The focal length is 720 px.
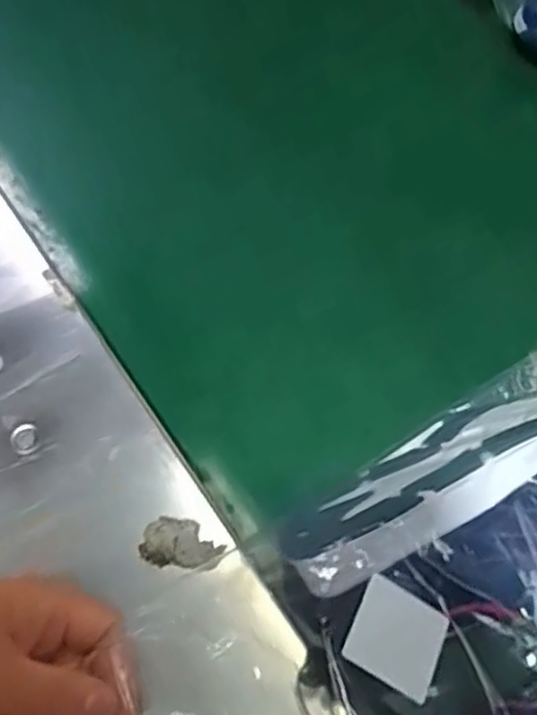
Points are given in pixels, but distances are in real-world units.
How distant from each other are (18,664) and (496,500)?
213mm

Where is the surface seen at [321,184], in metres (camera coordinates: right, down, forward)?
(0.057, -0.186, 0.759)

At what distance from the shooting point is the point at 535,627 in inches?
11.61

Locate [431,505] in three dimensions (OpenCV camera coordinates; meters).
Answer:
(0.071, 0.064, 0.314)

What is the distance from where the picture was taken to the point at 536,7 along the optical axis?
549mm

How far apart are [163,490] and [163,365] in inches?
18.57

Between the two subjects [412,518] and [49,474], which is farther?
[49,474]

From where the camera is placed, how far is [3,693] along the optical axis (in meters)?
0.291

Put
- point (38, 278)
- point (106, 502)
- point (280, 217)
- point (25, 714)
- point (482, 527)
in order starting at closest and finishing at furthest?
point (25, 714), point (482, 527), point (106, 502), point (38, 278), point (280, 217)

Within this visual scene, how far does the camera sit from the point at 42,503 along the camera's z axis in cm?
38.6

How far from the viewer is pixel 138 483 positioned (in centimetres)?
38.9

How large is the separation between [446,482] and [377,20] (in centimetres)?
49.9

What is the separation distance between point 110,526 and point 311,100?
0.482 meters

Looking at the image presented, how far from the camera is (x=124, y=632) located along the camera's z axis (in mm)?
322

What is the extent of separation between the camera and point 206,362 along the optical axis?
85.3cm

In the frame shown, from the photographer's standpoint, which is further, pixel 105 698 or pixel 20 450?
pixel 20 450

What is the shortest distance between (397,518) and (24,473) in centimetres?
20.6

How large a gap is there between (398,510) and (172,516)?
0.415ft

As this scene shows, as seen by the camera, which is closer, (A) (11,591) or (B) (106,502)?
(A) (11,591)

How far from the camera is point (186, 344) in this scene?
840 millimetres

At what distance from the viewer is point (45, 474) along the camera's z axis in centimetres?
39.4

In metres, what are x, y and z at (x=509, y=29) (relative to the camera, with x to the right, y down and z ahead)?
(0.201, -0.274, 0.577)

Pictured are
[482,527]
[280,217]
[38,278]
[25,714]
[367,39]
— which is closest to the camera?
[25,714]
